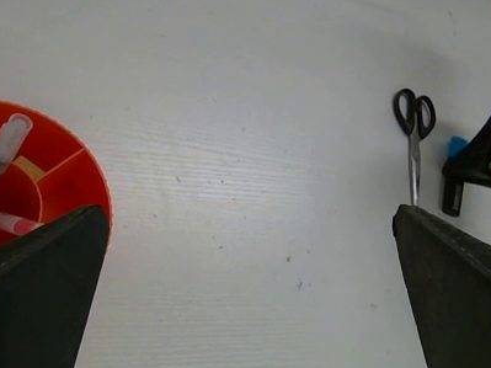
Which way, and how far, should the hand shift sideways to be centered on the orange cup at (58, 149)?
Looks like 13.3 centimeters left.
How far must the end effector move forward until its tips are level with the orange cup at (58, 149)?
Approx. 12.5 centimeters.
